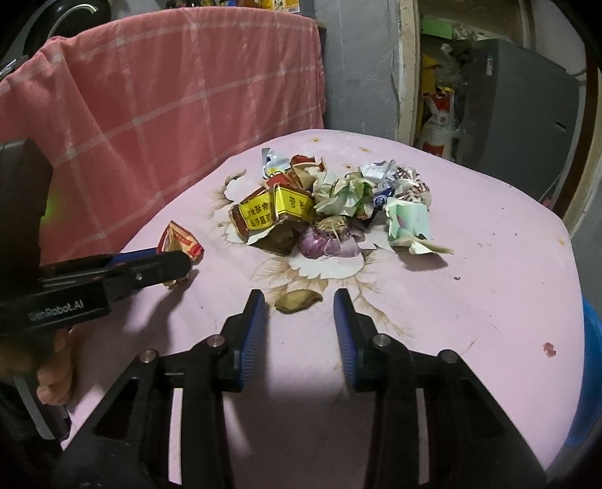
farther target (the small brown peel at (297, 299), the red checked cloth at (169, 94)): red checked cloth
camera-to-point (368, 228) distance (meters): 0.165
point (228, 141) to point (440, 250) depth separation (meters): 0.203
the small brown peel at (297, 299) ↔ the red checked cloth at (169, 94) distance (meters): 0.278
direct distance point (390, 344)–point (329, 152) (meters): 0.244
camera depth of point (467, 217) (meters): 0.168
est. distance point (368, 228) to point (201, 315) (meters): 0.130
